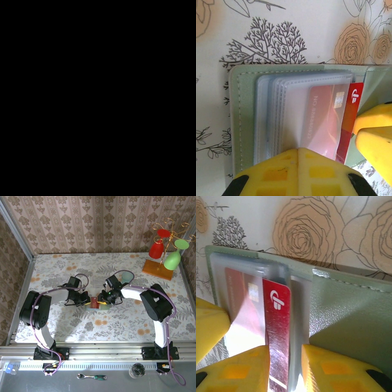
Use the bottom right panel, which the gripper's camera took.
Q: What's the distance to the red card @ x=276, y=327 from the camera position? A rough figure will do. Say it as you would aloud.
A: four inches
